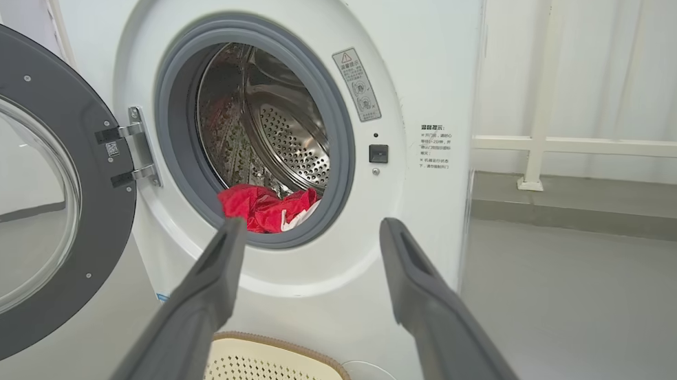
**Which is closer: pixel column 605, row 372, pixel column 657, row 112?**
Pixel column 605, row 372

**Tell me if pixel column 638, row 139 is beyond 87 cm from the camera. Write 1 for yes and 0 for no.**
1

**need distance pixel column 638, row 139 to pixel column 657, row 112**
Around 9.1 cm

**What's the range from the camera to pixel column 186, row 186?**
Around 55.1 cm

